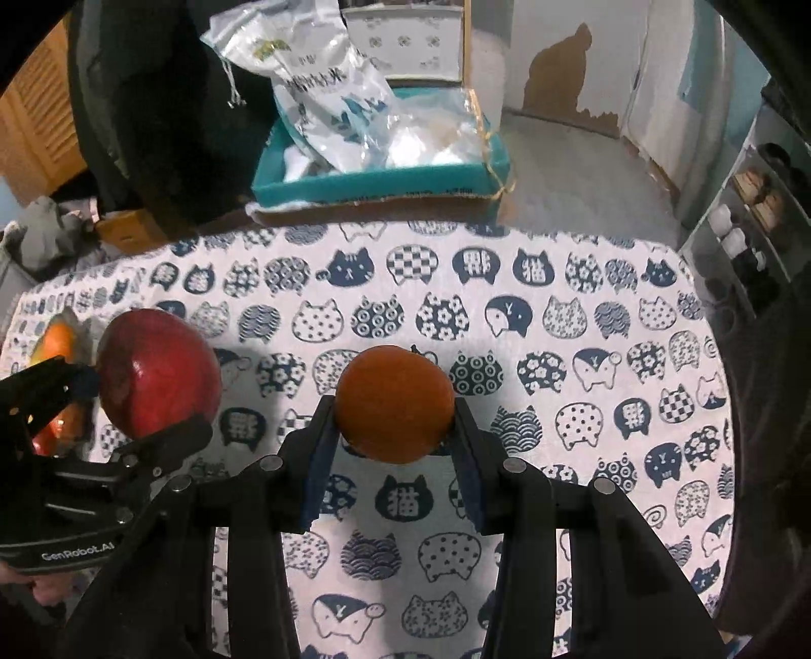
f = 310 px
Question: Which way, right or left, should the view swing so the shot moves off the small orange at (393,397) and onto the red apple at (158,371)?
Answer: left

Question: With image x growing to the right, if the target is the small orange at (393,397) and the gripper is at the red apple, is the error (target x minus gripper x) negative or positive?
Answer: positive

